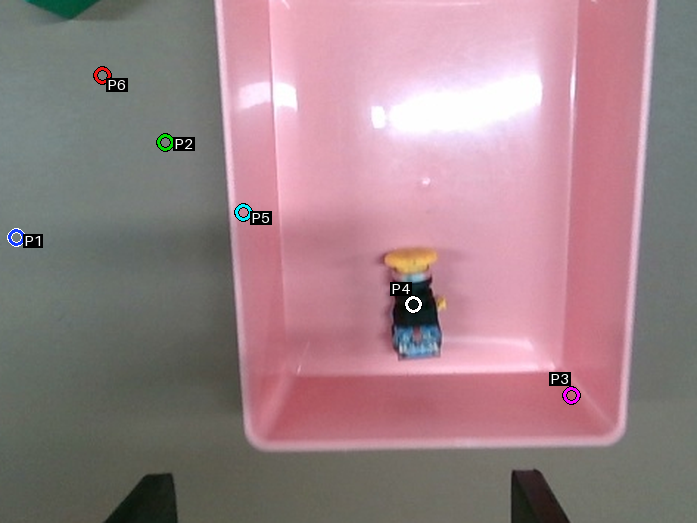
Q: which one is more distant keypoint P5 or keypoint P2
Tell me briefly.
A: I'd go with keypoint P2.
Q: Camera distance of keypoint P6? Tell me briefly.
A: Roughly 42.4cm from the viewpoint.
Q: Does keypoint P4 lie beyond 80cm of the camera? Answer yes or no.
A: No
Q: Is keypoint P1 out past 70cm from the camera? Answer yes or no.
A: No
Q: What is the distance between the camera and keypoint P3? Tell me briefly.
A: Depth: 40.5cm.
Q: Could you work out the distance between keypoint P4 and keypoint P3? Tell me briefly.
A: Roughly 13.3cm.
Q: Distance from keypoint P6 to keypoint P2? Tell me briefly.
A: Roughly 6.4cm.
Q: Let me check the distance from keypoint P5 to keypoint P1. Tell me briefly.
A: approx 21.3cm
